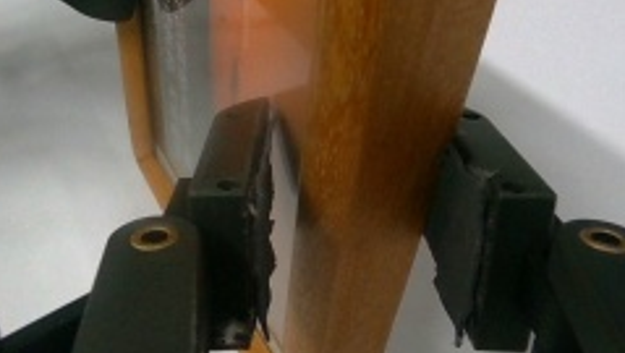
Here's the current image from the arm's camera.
From the spot at pixel column 560, row 181, how far is the spot at pixel column 461, row 288, in cm? Round it. Format: JSON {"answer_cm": 12}
In terms of depth, which comes first from the camera: the spot at pixel column 48, row 132 or the spot at pixel column 231, row 137? Format: JSON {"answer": "spot at pixel column 231, row 137"}
How far does the camera sit from the spot at pixel column 560, row 181, in cm? Round it. Format: JSON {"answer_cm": 19}
